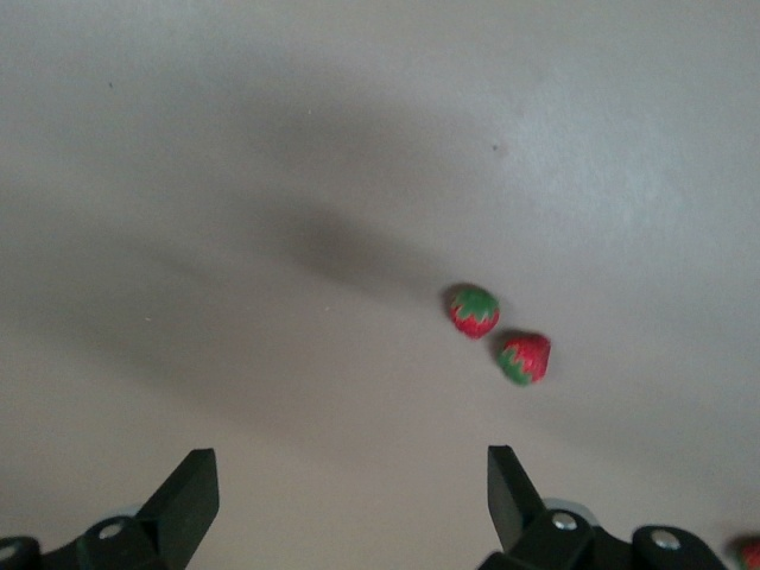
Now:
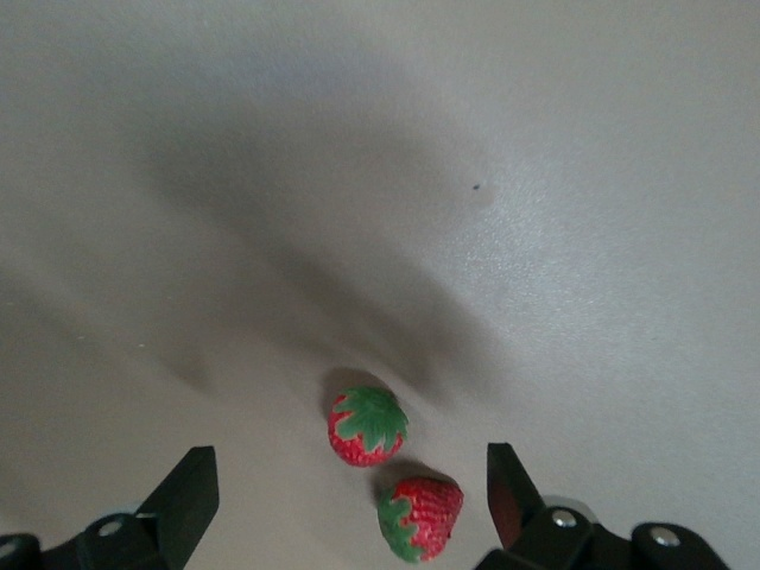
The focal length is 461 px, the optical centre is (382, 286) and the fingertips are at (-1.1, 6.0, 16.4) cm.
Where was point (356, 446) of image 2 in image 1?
[472, 321]
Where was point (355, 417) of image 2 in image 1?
[466, 305]
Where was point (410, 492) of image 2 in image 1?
[513, 342]
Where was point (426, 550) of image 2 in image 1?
[534, 374]
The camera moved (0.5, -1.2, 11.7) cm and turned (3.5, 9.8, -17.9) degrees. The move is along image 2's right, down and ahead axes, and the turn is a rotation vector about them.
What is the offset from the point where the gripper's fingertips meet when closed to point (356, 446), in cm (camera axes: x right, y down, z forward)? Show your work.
Same point in image 1: (472, 321)
Lens distortion: small
With the camera's turn undone = (472, 321) rotated by (-3.5, -9.8, 17.9) degrees = (374, 362)
Shift in y = 362 - 446 = -84 px
Pixels from centre = 362 - 286 = 76 px
Depth = (focal length * move down - pixels from centre * move ahead) / shift = (461 * (-1.2) - 76 * 11.7) / (-84) = (-553.2 - 889.2) / (-84) = -1442.4 / (-84) = 17.2 cm
Right of the camera = (x - centre x) * depth / focal length = (356 - 382) * 17.2 / 461 = -1.0 cm
Down from the camera = (y - centre y) * depth / focal length = (446 - 286) * 17.2 / 461 = 6.0 cm
Offset = (right, down, depth) - fingertips = (-1.0, 6.0, 17.2) - (-1.1, 6.0, 16.4) = (0.1, 0.0, 0.8) cm
Between the fingers? maybe
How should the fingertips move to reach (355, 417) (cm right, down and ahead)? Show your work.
Same point in image 1: (466, 305)
Lens distortion: small
With the camera's turn undone = (466, 305) rotated by (-3.5, -9.8, 17.9) degrees = (374, 345)
Shift in y = 345 - 417 = -72 px
Pixels from centre = 345 - 286 = 59 px
Depth = (focal length * move down - pixels from centre * move ahead) / shift = (461 * (-1.2) - 59 * 11.7) / (-72) = (-553.2 - 690.3) / (-72) = -1243.5 / (-72) = 17.3 cm
Right of the camera = (x - centre x) * depth / focal length = (355 - 382) * 17.3 / 461 = -1.0 cm
Down from the camera = (y - centre y) * depth / focal length = (417 - 286) * 17.3 / 461 = 4.9 cm
Offset = (right, down, depth) - fingertips = (-1.0, 4.9, 17.3) - (-1.1, 6.0, 16.4) = (0.1, -1.1, 0.9) cm
Between the fingers? maybe
